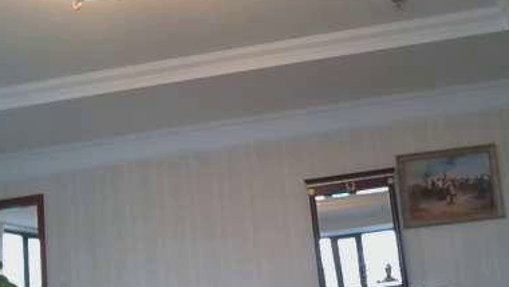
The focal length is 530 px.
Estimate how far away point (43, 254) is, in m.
4.368
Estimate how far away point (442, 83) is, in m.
4.214
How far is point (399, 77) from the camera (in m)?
3.981
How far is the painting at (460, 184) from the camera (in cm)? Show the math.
Real size: about 81.4 cm
Opposite edges: (399, 192), (499, 180)
Size in pixels = sqrt((499 - 399)^2 + (192 - 180)^2) = 101 px
Depth = focal length * real size / size in pixels = 530 * 81.4 / 101 = 427.1 cm
